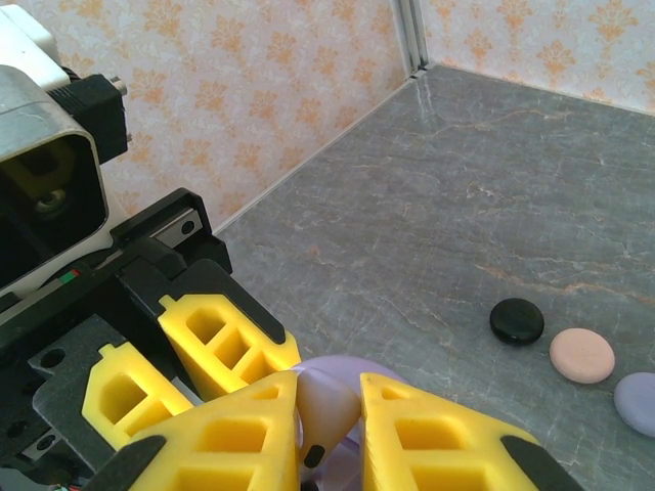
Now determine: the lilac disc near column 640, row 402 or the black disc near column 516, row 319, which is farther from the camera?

The black disc.

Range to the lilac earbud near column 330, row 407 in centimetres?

~9cm.

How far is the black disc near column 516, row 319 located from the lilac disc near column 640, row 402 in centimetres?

~11cm.

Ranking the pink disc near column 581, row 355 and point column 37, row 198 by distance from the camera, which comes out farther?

The pink disc near column 581, row 355.

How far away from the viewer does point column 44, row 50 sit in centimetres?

~10cm.

